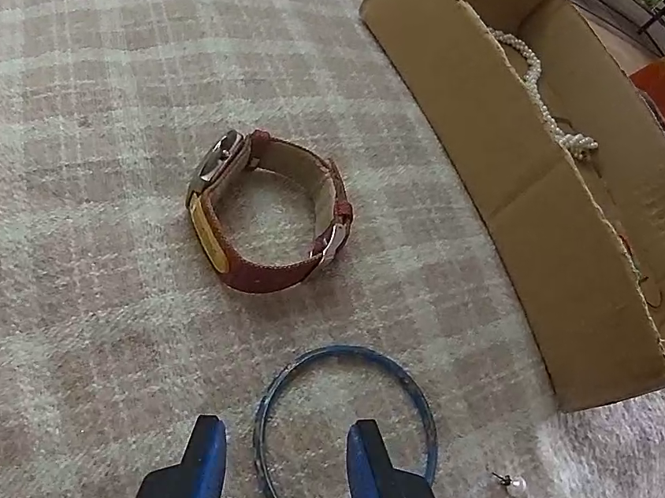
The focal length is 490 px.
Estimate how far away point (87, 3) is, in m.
0.186
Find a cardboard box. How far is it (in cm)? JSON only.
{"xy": [606, 247], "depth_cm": 15.6}
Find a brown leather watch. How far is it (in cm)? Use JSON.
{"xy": [234, 155], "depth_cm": 16.1}
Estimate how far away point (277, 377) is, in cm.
15.8
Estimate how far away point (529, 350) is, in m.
0.204
